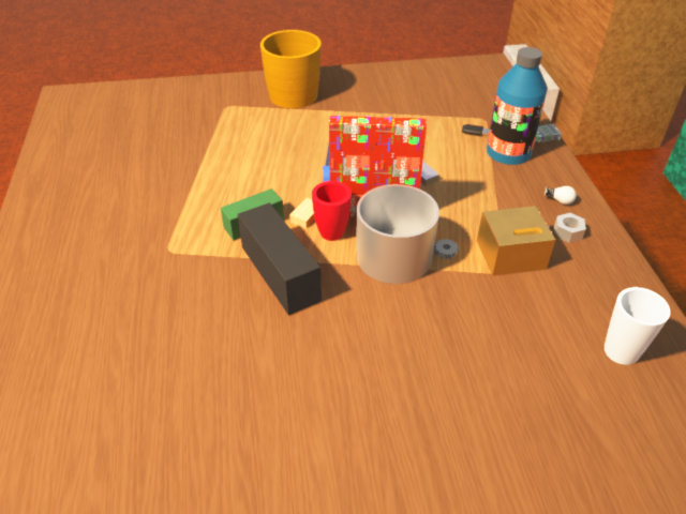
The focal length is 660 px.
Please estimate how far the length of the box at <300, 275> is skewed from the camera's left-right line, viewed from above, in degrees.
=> around 60 degrees
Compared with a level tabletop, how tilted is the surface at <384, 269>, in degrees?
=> around 89 degrees
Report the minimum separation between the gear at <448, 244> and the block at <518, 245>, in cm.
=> around 2.7 cm
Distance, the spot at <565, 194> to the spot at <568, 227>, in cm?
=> around 6.1 cm
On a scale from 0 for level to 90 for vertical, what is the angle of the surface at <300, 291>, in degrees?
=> around 90 degrees
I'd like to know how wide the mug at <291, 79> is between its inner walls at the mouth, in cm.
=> around 8.1 cm
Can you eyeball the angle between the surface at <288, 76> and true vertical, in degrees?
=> around 4 degrees
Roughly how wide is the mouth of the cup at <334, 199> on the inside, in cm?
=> around 3.6 cm
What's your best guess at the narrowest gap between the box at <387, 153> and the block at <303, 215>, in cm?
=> around 1.0 cm
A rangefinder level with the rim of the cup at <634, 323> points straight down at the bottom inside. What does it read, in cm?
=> around 6.3 cm
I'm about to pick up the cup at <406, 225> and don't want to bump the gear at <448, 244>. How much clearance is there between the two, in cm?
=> around 0.4 cm
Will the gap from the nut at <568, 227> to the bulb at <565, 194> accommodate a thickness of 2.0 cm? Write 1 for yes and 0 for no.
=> 1
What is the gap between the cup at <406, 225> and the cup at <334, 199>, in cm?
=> around 1.6 cm
